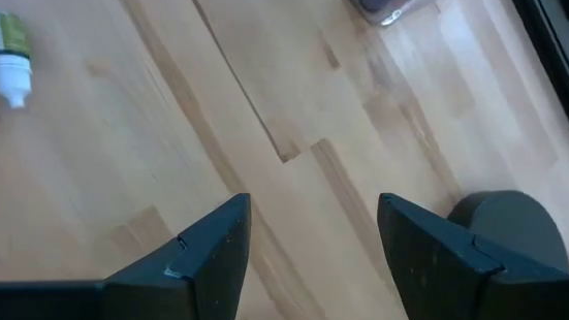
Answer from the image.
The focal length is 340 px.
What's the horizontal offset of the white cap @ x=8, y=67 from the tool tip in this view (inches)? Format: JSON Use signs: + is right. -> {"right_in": -6.0}
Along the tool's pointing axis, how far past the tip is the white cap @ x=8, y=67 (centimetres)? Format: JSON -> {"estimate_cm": 7.6}
